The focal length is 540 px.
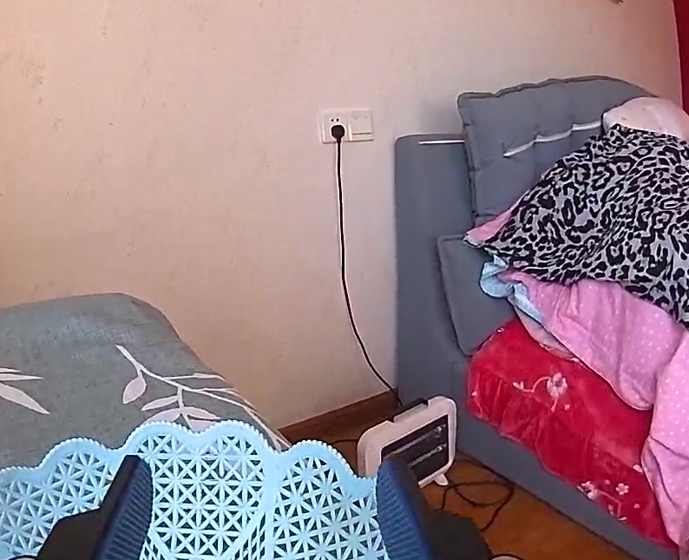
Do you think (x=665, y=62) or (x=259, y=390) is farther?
(x=665, y=62)

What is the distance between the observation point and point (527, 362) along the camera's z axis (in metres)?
1.31

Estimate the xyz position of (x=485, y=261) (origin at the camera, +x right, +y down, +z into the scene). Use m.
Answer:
(0.387, -0.054, 1.433)

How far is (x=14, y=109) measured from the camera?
96.4 cm

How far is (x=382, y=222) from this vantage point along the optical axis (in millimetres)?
1600

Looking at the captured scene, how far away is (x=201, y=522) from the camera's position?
0.22 metres

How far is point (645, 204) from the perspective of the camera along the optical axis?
1161mm

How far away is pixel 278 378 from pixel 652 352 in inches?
39.77

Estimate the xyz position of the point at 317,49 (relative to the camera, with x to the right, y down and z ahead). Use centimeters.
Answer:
(-5.6, -63.0, 136.9)

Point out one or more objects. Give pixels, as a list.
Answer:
- small heater [410, 447]

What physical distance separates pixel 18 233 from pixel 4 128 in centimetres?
24.2

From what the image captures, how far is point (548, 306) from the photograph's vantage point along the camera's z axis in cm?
127.1

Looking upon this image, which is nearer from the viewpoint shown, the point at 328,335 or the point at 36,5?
the point at 36,5

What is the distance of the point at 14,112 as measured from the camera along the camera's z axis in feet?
3.17

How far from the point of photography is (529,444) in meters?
1.27

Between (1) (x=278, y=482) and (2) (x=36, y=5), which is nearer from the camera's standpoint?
(1) (x=278, y=482)

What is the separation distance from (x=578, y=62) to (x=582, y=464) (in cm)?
175.8

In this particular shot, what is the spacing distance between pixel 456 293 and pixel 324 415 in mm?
564
